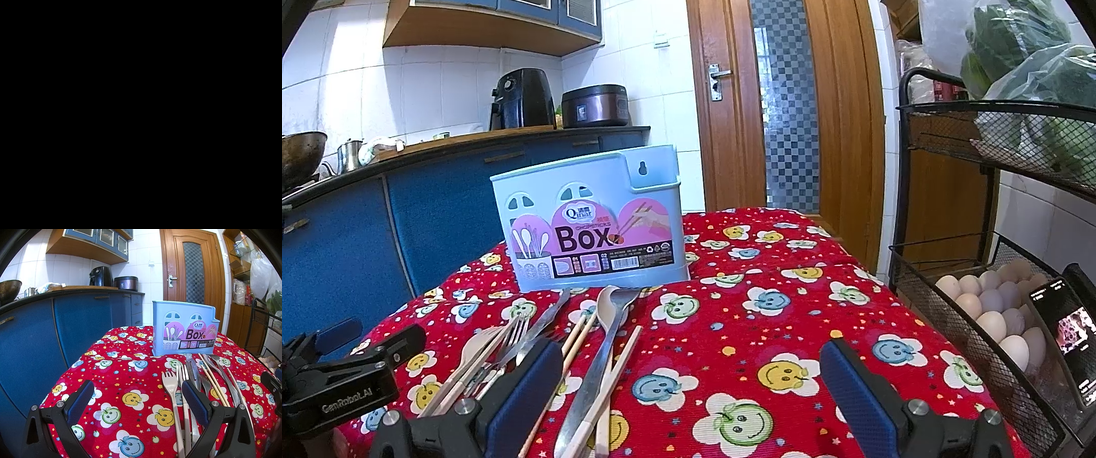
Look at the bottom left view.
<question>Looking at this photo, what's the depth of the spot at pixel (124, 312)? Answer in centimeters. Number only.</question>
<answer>100.1</answer>
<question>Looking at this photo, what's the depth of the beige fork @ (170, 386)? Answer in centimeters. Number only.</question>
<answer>16.7</answer>
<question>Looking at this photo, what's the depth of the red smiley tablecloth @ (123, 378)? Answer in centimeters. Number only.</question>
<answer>19.5</answer>
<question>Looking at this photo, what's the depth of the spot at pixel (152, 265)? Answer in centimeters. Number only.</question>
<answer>115.6</answer>
